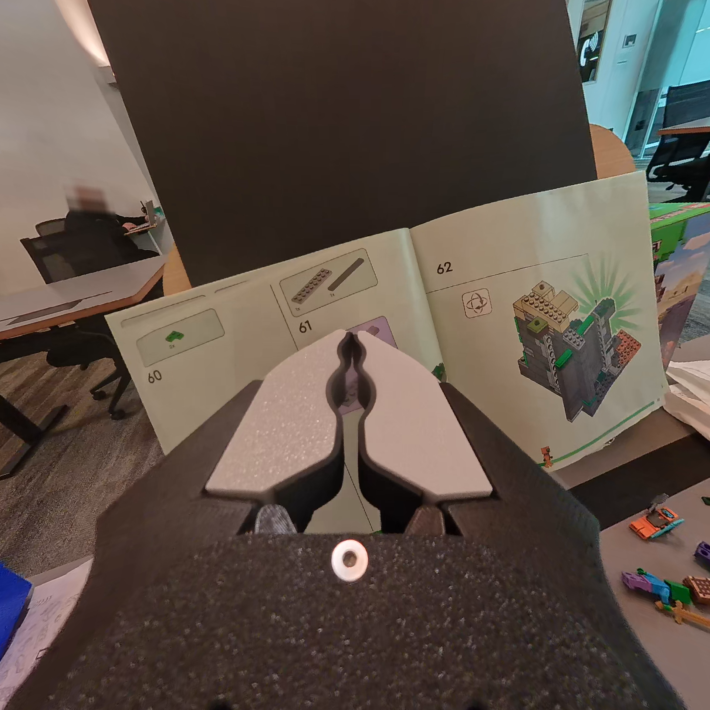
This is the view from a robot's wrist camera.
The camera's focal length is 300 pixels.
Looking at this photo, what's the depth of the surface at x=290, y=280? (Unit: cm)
17.4
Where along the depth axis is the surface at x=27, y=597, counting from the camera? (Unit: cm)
36.2
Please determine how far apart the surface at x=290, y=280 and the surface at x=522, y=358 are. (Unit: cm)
15.5
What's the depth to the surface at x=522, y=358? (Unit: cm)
19.4
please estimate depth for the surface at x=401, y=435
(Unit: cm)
7.7
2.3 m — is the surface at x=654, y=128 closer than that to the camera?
no
